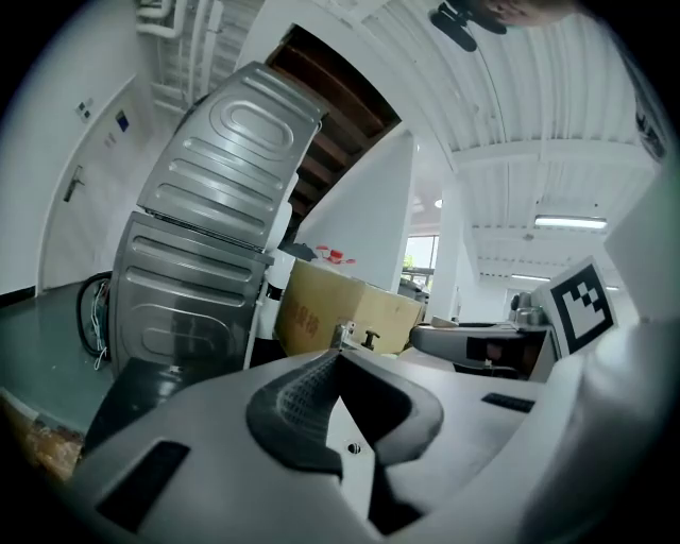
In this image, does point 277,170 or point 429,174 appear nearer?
point 277,170

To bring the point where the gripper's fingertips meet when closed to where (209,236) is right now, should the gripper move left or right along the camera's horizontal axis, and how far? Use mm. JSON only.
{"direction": "left", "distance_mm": 432}

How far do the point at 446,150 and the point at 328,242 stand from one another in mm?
1667

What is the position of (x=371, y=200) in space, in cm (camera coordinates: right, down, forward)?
(29.8, -67.6, 144.8)

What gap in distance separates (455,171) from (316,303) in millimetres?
2147

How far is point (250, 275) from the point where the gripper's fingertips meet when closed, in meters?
0.542

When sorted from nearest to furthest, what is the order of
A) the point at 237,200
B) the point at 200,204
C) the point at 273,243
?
the point at 200,204, the point at 237,200, the point at 273,243

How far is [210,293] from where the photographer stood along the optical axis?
452 mm

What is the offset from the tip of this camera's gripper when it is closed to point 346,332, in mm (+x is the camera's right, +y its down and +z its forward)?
(11, 122, 331)

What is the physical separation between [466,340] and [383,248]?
113.8 centimetres

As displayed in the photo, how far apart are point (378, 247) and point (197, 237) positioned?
3.701 feet

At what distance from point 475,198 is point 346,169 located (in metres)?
2.149

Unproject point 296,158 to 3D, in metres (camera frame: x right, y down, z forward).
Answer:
(-0.185, -0.483, 0.598)

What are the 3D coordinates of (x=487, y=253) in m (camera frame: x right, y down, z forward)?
(3.883, -0.462, 3.364)

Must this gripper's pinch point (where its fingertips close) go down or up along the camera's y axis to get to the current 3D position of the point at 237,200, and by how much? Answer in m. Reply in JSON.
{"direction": "up", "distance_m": 0.298}

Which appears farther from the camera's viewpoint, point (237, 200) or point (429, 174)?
point (429, 174)

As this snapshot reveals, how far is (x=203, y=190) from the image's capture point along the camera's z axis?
0.395 metres

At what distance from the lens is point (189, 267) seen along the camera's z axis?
1.312 ft

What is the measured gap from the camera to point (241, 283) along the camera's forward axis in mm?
518

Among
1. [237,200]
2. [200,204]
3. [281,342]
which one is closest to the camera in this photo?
[200,204]

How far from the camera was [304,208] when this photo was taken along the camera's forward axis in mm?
2062

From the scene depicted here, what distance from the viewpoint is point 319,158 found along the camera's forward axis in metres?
1.575

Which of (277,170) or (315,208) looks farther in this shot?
(315,208)

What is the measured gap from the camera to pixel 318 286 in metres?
0.677

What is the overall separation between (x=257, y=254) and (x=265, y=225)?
110mm

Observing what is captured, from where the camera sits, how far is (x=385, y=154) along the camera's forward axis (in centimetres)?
147.5

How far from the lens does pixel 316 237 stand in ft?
6.668
